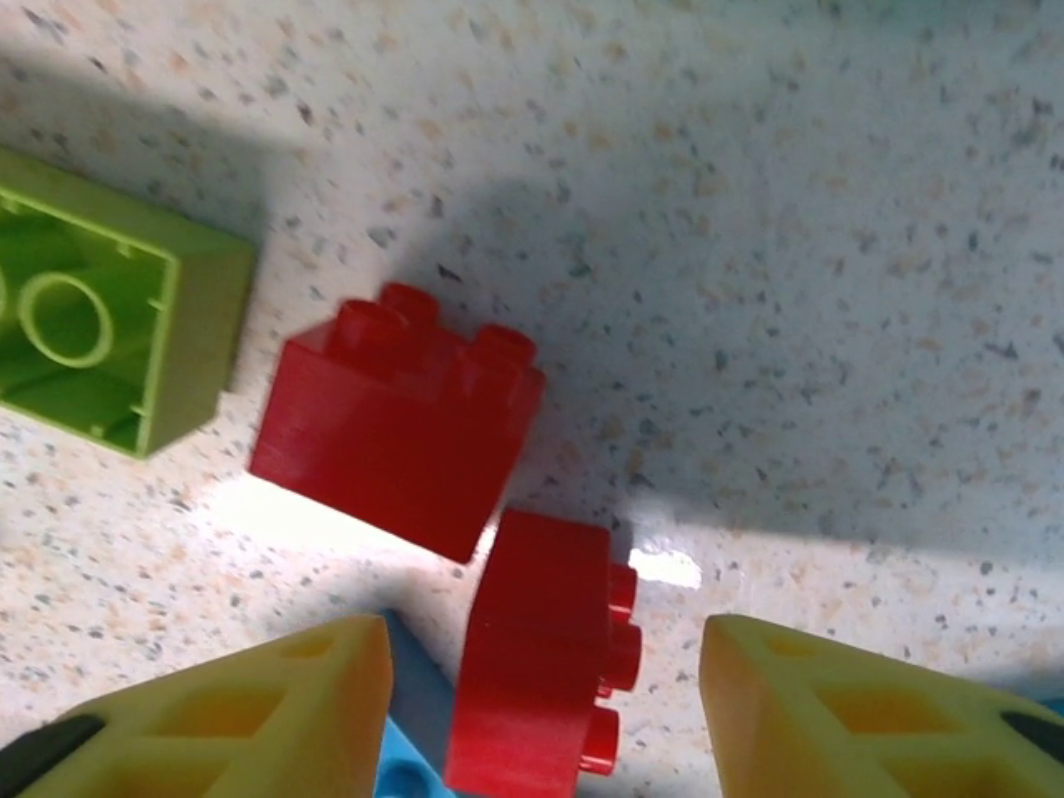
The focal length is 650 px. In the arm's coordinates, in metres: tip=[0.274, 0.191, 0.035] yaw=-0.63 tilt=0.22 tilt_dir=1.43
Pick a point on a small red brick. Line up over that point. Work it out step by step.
Small red brick: at (532, 707)
Where the gripper would land: (544, 647)
Offset right in the image ≈ -0.001 m
Offset up in the image ≈ -0.002 m
Image right, in the arm's axes = (cos(yaw), sin(yaw)) = (cos(-0.63), sin(-0.63)) = (0.808, -0.589)
Image up, in the arm's axes = (-sin(yaw), cos(yaw)) = (0.589, 0.808)
Move = offset right × image right + offset up × image up = -0.001 × (0.808, -0.589) + (-0.002) × (0.589, 0.808) = (-0.002, -0.001) m
Goal = tip + move = (0.274, 0.191) + (-0.002, -0.001) = (0.272, 0.190) m
Length of the move = √((-0.002)² + (-0.001)²) = 0.002 m
Lined up before moving (within 0.02 m)? 0.002 < 0.02, so yes
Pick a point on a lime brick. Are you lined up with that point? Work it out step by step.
Lime brick: at (100, 306)
Where the gripper would land: (544, 647)
Offset right in the image ≈ -0.061 m
Offset up in the image ≈ 0.048 m
Image right, in the arm's axes = (cos(yaw), sin(yaw)) = (cos(-0.63), sin(-0.63)) = (0.808, -0.589)
Image up, in the arm's axes = (-sin(yaw), cos(yaw)) = (0.589, 0.808)
Move = offset right × image right + offset up × image up = -0.061 × (0.808, -0.589) + 0.048 × (0.589, 0.808) = (-0.021, 0.075) m
Goal = tip + move = (0.274, 0.191) + (-0.021, 0.075) = (0.253, 0.266) m
Length of the move = √((-0.021)² + 0.075²) = 0.078 m
Lined up (within 0.02 m)? 0.078 ≥ 0.02, so no
